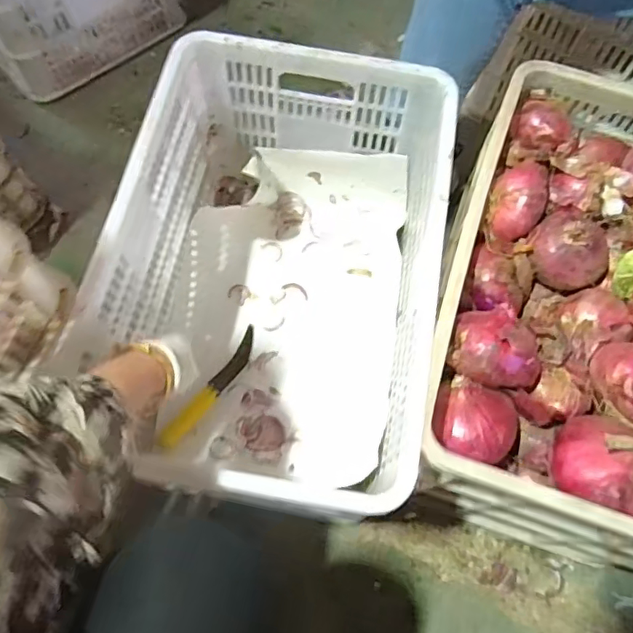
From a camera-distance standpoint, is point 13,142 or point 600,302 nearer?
point 600,302

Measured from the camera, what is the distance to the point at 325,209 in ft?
2.886

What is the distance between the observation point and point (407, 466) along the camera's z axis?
0.487 metres

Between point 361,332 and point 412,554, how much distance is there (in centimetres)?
31.4

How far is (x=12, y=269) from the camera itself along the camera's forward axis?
0.443 m

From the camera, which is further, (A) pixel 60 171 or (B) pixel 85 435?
(A) pixel 60 171

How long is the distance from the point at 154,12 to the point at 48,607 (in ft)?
3.443

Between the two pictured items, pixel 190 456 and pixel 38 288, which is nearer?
pixel 38 288

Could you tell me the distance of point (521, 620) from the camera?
708 millimetres

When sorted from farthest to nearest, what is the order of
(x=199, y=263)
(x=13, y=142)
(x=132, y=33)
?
(x=132, y=33), (x=13, y=142), (x=199, y=263)

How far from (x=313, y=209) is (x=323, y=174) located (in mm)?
58

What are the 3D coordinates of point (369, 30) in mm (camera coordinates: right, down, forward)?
(107, -579, 1102)

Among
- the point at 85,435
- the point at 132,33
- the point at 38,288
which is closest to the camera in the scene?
the point at 85,435

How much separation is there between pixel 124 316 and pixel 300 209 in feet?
1.212

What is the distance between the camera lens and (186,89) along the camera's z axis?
2.299 feet

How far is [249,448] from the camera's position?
74.7 centimetres

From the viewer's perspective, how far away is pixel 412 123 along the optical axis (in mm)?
733

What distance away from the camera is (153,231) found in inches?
26.65

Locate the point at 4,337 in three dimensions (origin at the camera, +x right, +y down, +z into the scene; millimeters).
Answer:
(-268, 18, 467)

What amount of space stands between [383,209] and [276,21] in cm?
52.3

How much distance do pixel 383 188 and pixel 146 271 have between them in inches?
15.19

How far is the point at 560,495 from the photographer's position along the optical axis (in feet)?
1.584

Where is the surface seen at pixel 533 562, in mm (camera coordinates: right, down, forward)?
(293, 332, 735)
